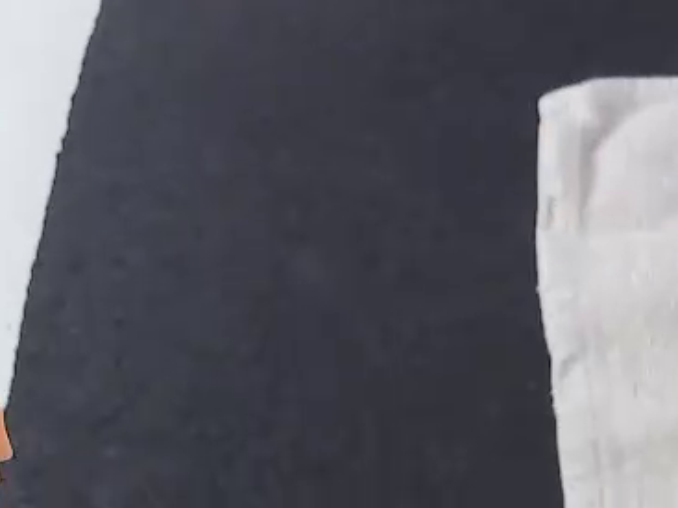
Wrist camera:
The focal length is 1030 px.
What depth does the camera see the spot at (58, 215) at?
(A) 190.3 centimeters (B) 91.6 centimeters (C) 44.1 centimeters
C
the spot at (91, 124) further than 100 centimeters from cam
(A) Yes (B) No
B
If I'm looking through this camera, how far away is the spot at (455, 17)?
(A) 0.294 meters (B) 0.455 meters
B
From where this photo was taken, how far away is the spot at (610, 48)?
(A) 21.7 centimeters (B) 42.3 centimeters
B
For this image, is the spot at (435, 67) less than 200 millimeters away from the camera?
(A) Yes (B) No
B
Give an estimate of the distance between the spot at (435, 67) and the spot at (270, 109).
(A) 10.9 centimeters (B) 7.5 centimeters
B
